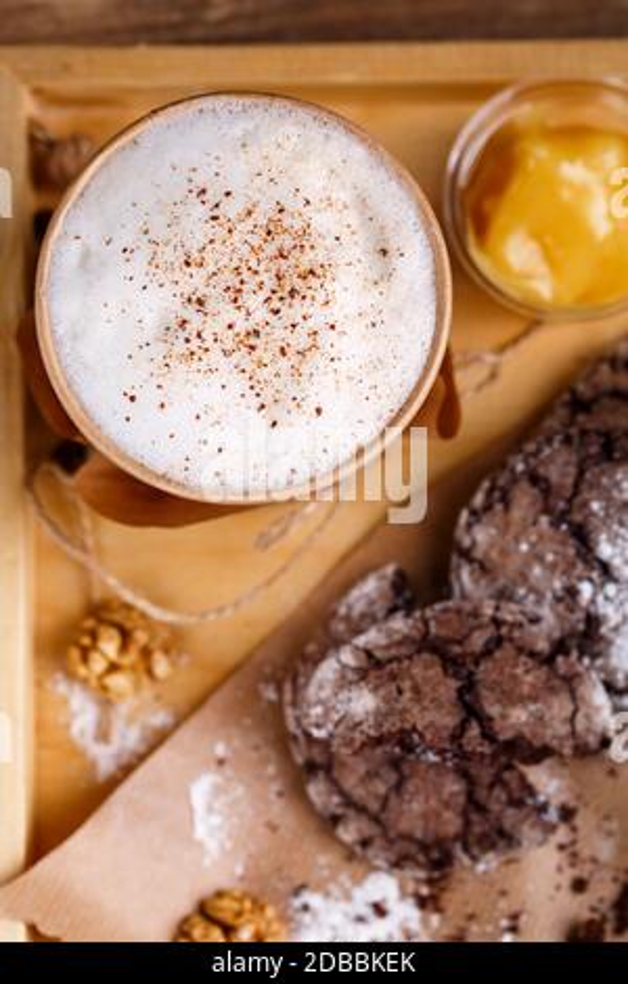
**Give your best guess for how wide the coffee with milk foam is. Measure in mm. Answer in JSON.**
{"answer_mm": 84}

**Find the distance between the coffee with milk foam and the camera. Measure in mm. Answer in JSON.**
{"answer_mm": 484}

**will need to grip the chocolate crinkle cookie at pixel [440, 731], how wide is it
Measure in mm. Answer in JSON.**
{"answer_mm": 73}

